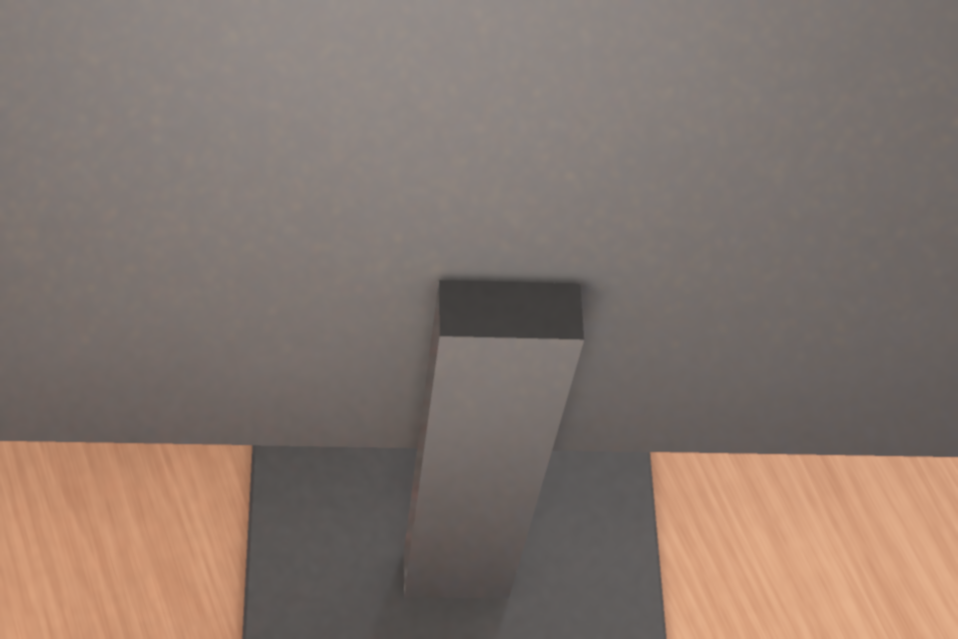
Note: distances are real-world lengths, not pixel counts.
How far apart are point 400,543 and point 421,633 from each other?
5.1 centimetres

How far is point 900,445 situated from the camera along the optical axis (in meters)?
0.76

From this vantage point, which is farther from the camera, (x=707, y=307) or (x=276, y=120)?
(x=707, y=307)

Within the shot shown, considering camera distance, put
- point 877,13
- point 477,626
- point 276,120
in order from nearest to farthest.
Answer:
1. point 877,13
2. point 276,120
3. point 477,626

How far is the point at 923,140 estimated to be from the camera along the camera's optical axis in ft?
1.80

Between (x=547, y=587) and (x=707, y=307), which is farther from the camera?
(x=547, y=587)

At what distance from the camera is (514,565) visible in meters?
0.80

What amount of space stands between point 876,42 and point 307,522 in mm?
452

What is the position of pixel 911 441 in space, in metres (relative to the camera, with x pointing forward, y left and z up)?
(0.752, -0.203, -0.057)

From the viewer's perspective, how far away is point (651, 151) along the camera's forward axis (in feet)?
1.81

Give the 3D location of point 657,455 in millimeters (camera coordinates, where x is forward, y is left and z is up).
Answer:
(902, -100, -77)

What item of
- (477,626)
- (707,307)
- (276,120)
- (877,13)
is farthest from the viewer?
(477,626)

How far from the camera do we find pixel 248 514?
85.2cm

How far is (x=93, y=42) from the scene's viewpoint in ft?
1.63

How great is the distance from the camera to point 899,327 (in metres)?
0.66

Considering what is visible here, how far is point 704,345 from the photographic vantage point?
2.194 ft

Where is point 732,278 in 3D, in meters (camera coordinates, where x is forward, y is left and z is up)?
(0.623, -0.099, 0.016)

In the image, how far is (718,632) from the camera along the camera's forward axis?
0.85m

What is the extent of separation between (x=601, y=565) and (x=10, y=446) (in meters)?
0.33

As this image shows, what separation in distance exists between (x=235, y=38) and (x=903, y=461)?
1.808ft

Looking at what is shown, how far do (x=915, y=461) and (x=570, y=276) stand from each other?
0.38 meters

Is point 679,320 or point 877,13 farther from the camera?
point 679,320

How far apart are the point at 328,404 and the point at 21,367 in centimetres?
13.1
